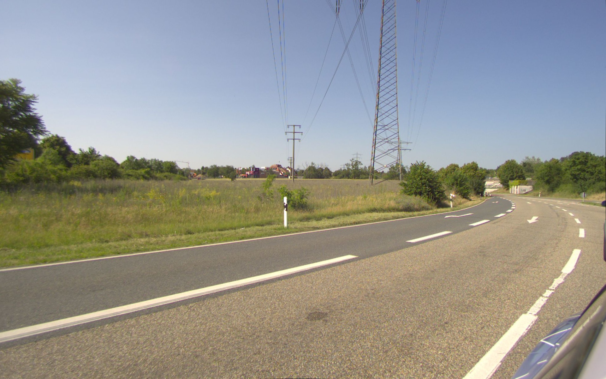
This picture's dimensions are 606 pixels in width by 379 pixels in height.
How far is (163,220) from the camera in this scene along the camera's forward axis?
1229 cm

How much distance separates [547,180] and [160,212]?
95609 mm

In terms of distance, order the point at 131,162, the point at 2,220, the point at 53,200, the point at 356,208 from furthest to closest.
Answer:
the point at 131,162 > the point at 53,200 > the point at 356,208 > the point at 2,220

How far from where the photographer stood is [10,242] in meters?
7.71

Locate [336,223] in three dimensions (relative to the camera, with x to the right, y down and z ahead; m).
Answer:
(1.51, 1.44, 12.52)

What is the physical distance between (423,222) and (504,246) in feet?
19.2

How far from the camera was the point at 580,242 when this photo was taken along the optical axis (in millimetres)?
8777

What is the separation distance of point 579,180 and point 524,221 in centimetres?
6836

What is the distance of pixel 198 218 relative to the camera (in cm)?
1307

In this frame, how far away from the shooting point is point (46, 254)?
22.7ft

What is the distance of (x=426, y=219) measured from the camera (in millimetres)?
15011

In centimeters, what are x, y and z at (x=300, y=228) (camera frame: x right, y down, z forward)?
(4, 146, 1110)

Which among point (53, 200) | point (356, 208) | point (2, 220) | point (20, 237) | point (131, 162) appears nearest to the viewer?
point (20, 237)

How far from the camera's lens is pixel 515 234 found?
1021 centimetres

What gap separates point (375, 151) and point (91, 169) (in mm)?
53981

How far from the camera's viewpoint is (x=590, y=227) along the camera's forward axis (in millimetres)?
12172

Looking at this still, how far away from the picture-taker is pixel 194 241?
867 cm

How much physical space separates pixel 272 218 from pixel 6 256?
8.23m

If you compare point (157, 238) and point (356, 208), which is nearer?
point (157, 238)

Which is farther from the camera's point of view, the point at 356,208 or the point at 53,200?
the point at 53,200

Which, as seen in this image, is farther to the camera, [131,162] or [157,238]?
[131,162]

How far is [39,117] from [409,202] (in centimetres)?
3184

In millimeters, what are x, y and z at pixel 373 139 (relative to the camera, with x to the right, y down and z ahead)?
(15327, -9091, 64257)
